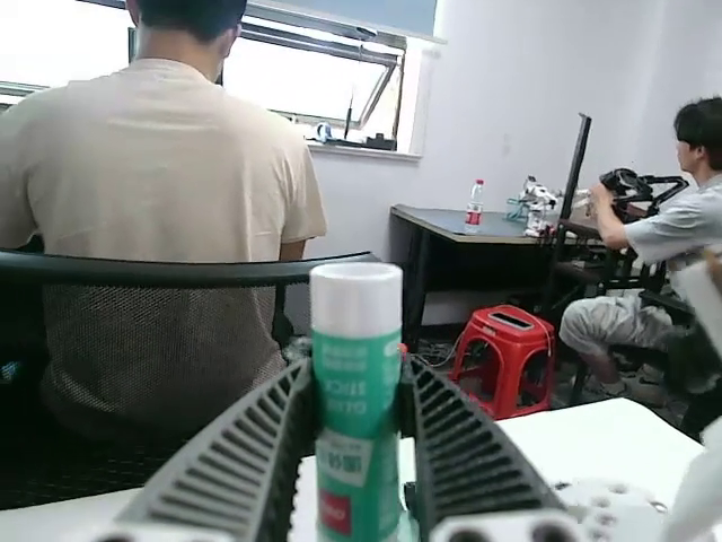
Does the glue stick near (355, 351) fall at a range of less than 0.2 feet from the camera? Answer yes or no.
=> no
More than 18 feet between the camera and point (351, 195)? Answer yes or no.
=> no
depth of point (331, 75)
Reply in plain English.
=> Along the camera's viewing axis, point (331, 75) is 7.0 feet out.
Which one's further back, point (373, 151) or point (220, 194)? Reply in plain English.
=> Between point (373, 151) and point (220, 194), the greater distance from the camera belongs to point (373, 151).
